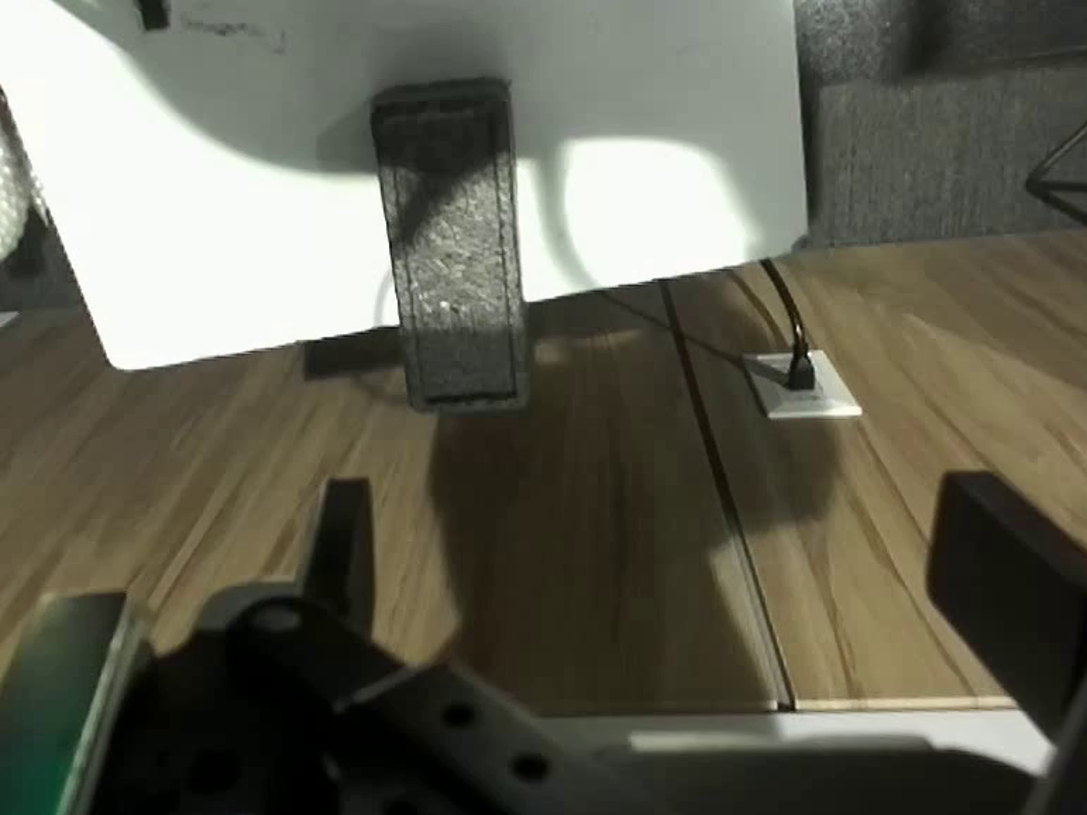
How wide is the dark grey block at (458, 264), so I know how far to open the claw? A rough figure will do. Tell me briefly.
Around 48 mm, I'd say.
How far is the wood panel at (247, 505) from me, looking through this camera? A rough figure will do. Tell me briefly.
Approximately 902 mm.
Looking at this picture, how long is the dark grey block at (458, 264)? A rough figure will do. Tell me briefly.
Around 126 mm long.
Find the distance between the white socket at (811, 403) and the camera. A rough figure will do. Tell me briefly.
Close to 961 mm.
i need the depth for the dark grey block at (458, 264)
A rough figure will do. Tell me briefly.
Close to 386 mm.
